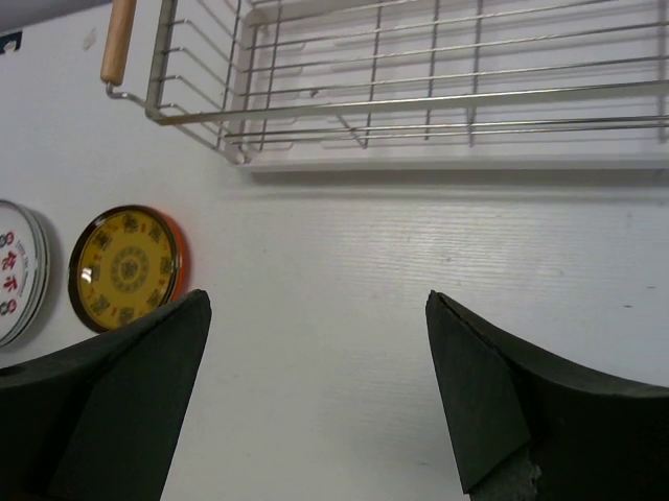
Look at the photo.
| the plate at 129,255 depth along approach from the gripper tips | 22.1 cm |
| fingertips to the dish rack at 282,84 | 34.8 cm |
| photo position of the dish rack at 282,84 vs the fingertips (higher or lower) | higher |
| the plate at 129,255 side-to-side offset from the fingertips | 23.7 cm left |
